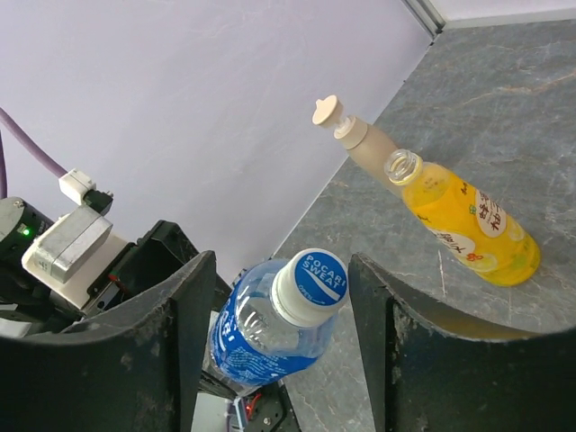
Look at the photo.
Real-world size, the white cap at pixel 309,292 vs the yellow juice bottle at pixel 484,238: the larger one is the yellow juice bottle.
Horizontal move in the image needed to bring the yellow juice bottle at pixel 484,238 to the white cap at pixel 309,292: left.
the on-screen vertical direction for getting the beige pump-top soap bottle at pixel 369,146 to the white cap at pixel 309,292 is down
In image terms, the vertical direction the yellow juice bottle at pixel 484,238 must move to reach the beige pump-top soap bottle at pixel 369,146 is up.
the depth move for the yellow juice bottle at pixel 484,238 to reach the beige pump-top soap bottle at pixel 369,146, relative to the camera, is farther
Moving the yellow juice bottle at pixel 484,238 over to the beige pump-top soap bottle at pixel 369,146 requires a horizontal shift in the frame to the left.
